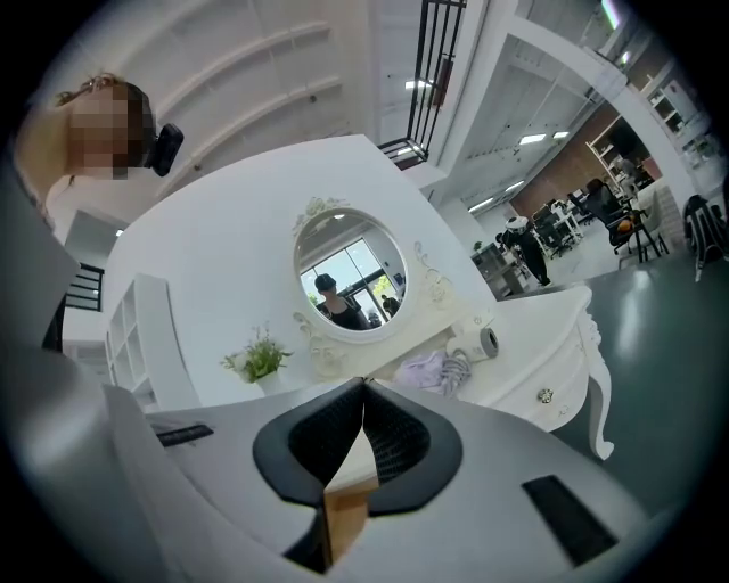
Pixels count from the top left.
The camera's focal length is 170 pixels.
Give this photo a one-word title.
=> Vanity
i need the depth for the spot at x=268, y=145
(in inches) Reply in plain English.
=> 123.8 inches, roughly.
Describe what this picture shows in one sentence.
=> A fisheye view from a gripper shows an ornate white dressing table with an oval mirror, a potted plant and a lavender cloth, with a person on the left and an office area in the background.
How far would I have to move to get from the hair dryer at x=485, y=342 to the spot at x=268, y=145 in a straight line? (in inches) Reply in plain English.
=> Approximately 210.1 inches.
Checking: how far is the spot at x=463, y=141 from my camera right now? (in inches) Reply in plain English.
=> It's roughly 69.2 inches from the lens.
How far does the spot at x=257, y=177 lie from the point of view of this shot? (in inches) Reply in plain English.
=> About 33.2 inches from the camera.
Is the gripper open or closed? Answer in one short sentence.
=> The gripper is closed, with its fingertips touching.
